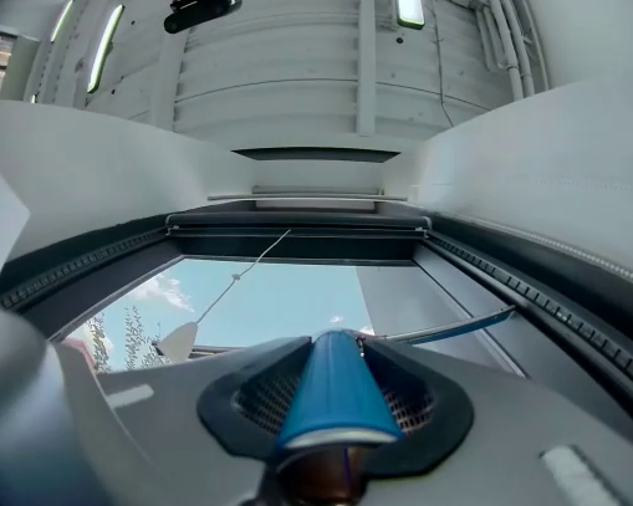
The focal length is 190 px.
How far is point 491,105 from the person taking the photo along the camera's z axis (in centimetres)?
99.1

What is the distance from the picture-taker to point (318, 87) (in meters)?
1.151

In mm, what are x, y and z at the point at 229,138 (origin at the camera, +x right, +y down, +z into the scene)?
(-724, -909, 1329)

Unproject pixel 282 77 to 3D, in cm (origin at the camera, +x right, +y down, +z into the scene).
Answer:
(-30.1, -135.2, 113.7)

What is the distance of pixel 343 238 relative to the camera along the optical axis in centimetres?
40.4

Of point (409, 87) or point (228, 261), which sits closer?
point (228, 261)

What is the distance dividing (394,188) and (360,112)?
670 mm

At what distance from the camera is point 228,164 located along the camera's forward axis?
2.552 ft

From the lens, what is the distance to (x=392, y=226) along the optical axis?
406 millimetres

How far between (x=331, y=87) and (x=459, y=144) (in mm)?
1316

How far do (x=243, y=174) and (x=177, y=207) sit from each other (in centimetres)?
50.1

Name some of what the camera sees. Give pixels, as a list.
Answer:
- blue handle (332, 393)
- blade (447, 331)

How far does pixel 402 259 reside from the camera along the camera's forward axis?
44.4 centimetres

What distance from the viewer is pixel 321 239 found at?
416 millimetres

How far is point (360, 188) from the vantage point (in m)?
1.077

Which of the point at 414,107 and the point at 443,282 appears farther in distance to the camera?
the point at 414,107

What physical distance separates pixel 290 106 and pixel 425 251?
4.826 feet
